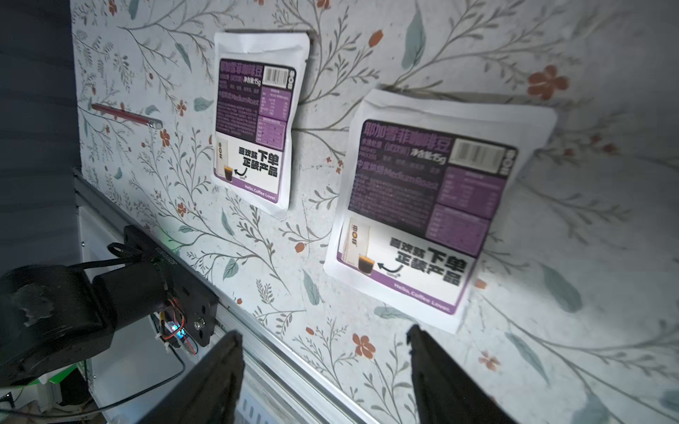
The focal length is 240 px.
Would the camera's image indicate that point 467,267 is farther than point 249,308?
No

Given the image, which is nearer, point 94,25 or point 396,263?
point 396,263

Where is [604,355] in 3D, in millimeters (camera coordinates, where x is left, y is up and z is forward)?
(-135, -68, 117)

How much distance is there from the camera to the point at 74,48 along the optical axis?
0.349 meters

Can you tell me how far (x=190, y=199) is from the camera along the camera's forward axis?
0.875 feet

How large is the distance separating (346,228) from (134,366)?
52.1 centimetres

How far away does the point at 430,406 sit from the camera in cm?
8.5

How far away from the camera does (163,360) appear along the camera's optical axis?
0.365m

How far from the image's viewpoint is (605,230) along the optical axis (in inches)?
4.33

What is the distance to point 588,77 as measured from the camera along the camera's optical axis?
0.105m

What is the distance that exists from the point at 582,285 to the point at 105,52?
1.668 feet

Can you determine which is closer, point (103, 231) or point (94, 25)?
point (94, 25)

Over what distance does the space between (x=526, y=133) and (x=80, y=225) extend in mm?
668

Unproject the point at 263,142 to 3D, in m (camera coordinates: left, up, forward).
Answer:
(0.052, 0.048, 0.187)

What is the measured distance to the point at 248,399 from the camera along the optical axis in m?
0.268

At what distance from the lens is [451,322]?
0.471ft

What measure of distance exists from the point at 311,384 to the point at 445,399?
182 mm

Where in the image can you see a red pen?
[124,115]
